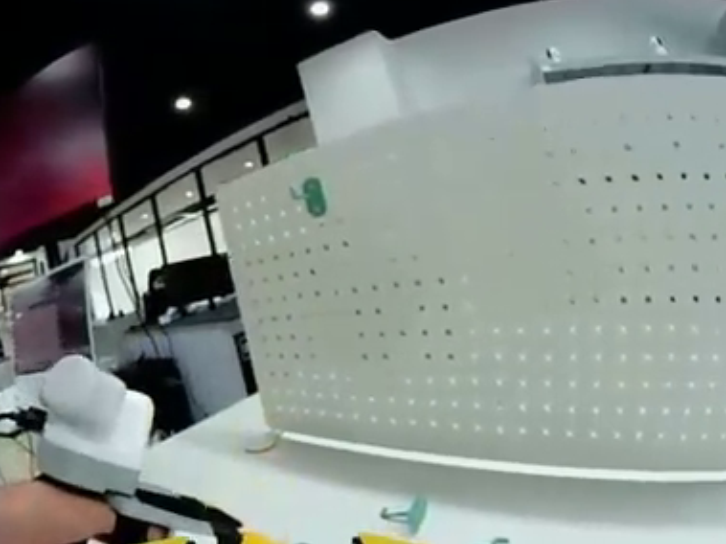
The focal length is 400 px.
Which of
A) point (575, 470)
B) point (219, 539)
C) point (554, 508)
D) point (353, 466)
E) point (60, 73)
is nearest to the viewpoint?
point (219, 539)

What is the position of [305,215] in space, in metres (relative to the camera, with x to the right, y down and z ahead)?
(-0.065, -0.067, 0.470)

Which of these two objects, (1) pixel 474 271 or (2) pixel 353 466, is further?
(2) pixel 353 466

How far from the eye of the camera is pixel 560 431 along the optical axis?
35.2 cm

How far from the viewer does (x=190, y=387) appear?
2.380 m

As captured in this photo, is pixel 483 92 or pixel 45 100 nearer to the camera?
pixel 45 100

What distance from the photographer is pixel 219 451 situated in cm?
52.1

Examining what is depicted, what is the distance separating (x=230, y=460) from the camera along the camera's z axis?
0.487 metres

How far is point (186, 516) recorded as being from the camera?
0.665ft

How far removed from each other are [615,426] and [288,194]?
0.438 meters

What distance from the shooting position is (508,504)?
0.323 m

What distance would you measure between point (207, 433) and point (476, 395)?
44.6 centimetres

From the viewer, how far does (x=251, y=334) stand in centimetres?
54.5

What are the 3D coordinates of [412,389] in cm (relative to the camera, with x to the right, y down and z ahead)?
(5.8, 12.7, 43.4)

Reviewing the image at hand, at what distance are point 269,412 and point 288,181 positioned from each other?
331 mm

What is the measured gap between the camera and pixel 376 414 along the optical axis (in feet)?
1.516

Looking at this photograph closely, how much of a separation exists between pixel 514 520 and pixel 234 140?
463.1 centimetres

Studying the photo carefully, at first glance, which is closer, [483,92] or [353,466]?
[353,466]

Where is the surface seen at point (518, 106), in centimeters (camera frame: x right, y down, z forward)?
(14.8, -15.6, 33.5)

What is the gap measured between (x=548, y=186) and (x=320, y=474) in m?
0.396

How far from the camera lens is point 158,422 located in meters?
2.269

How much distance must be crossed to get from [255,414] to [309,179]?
0.427 meters

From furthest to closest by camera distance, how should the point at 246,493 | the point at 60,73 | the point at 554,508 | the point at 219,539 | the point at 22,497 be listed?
the point at 60,73 > the point at 246,493 > the point at 554,508 > the point at 219,539 > the point at 22,497
